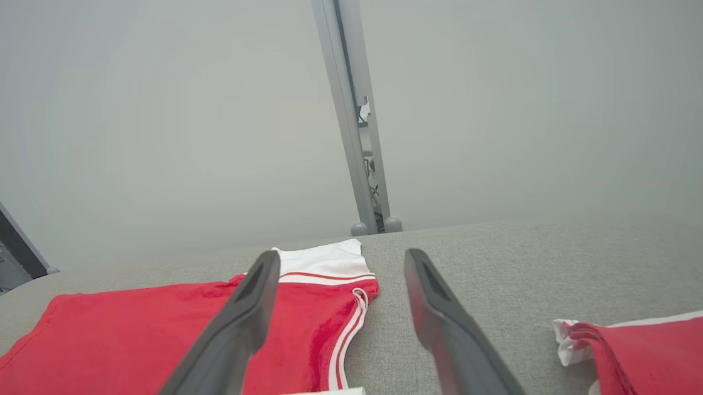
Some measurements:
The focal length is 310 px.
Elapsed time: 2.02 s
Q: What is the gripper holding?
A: Nothing that I can see.
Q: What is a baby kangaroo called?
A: A joey.
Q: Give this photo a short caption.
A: Red and white fabric on a grey surface
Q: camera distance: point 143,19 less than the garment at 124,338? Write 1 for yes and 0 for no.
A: 0
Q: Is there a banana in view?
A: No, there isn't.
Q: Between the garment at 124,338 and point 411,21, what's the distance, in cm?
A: 60.0
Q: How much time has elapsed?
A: The elapsed time is 2.02 s.
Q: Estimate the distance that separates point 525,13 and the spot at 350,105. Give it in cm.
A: 31.2
